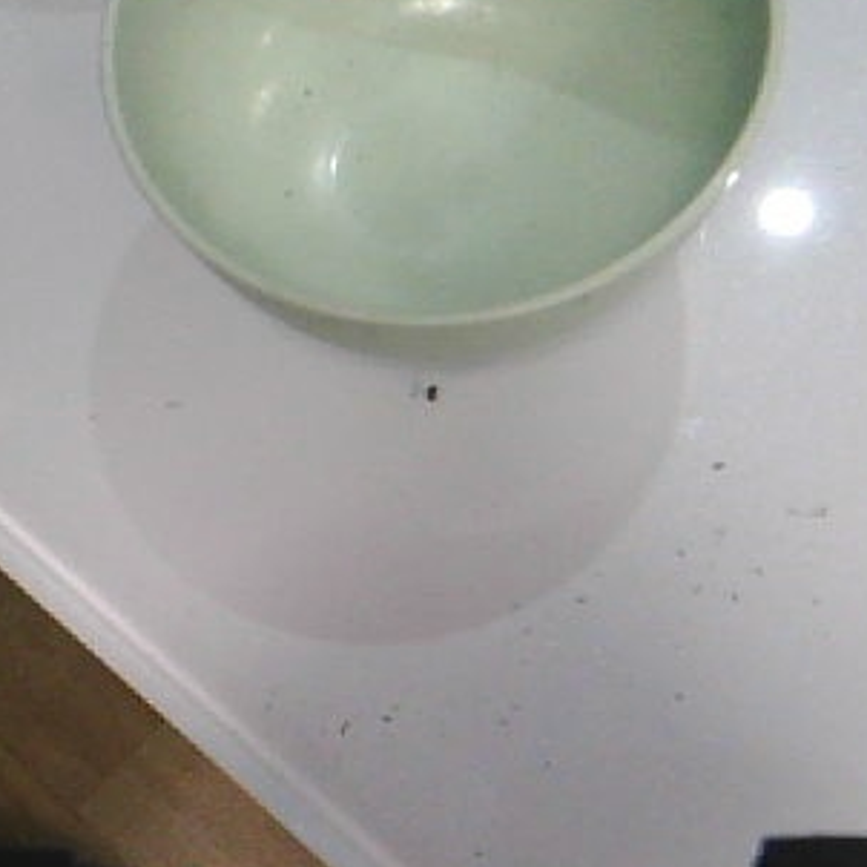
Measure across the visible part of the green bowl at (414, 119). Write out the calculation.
Real size ≈ 12.2 cm
Edge pixels: (113, 117), (747, 117)
Size in the image = 747 − 113 = 634 px
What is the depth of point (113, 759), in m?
1.075
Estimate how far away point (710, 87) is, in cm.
28.9
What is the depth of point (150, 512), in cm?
32.1
